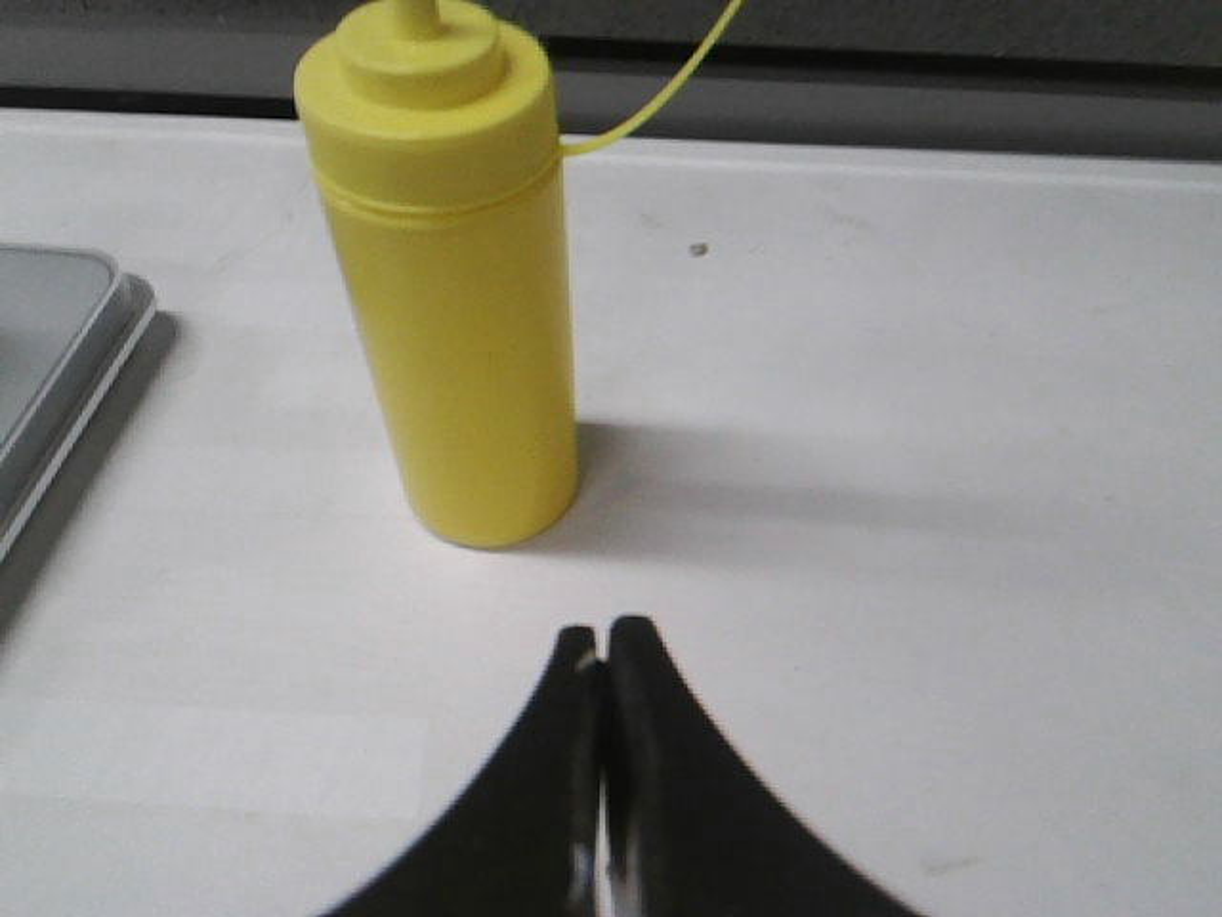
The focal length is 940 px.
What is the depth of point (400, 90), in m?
0.20
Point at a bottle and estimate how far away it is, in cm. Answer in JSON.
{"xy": [426, 100], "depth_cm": 20.4}
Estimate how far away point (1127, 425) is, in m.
0.37
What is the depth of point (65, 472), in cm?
35.2
